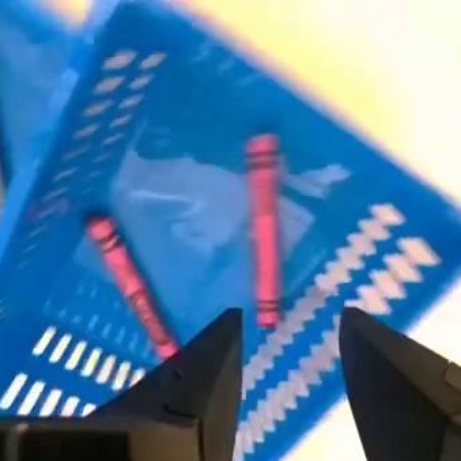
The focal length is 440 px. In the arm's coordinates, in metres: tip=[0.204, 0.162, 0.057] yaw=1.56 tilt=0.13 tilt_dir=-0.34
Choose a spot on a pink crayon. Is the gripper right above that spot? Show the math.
Pink crayon: pixel (261, 148)
Where the gripper would land: (289, 215)
Error right in the image ~ -0.011 m
Error up in the image ~ 0.026 m
Image right, in the arm's axes = (cos(yaw), sin(yaw)) = (cos(1.56), sin(1.56)) = (0.011, 1.000)
Image up, in the arm's axes = (-sin(yaw), cos(yaw)) = (-1.000, 0.011)
Move = error right * image right + error up * image up = -0.011 * (0.011, 1.000) + 0.026 * (-1.000, 0.011) = (-0.026, -0.011) m
Goal = tip + move = (0.204, 0.162) + (-0.026, -0.011) = (0.178, 0.151) m
Distance to move = sqrt((-0.026)**2 + (-0.011)**2) = 0.028 m
Lined up (within 0.02 m)? 0.028 >= 0.02, so no
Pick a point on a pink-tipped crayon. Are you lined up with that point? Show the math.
Pink-tipped crayon: pixel (104, 235)
Where the gripper would land: (289, 215)
Error right in the image ~ -0.072 m
Error up in the image ~ -0.008 m
Image right, in the arm's axes = (cos(yaw), sin(yaw)) = (cos(1.56), sin(1.56)) = (0.011, 1.000)
Image up, in the arm's axes = (-sin(yaw), cos(yaw)) = (-1.000, 0.011)
Move = error right * image right + error up * image up = -0.072 * (0.011, 1.000) + (-0.008) * (-1.000, 0.011) = (0.007, -0.072) m
Goal = tip + move = (0.204, 0.162) + (0.007, -0.072) = (0.211, 0.090) m
Distance to move = sqrt(0.007**2 + (-0.072)**2) = 0.072 m
Lined up (within 0.02 m)? 0.072 >= 0.02, so no
